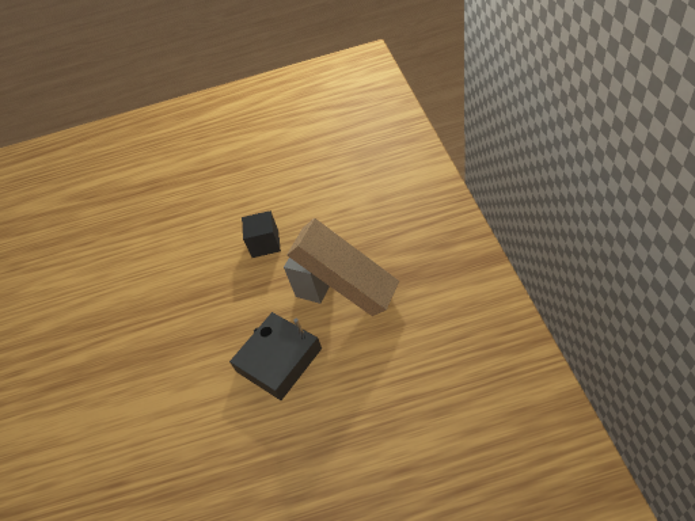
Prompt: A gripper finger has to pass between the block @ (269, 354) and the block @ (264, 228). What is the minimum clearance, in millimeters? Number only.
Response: 120

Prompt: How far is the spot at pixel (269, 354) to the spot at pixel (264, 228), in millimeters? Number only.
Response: 192

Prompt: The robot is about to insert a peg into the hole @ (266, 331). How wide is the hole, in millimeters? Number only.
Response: 15

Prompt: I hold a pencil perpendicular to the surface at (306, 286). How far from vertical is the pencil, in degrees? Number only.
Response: 90

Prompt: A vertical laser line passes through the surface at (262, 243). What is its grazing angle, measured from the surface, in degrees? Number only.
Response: 0

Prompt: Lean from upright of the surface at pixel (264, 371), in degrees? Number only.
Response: 90

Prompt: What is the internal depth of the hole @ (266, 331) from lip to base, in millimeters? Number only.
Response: 19

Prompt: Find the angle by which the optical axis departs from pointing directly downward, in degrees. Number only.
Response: 40

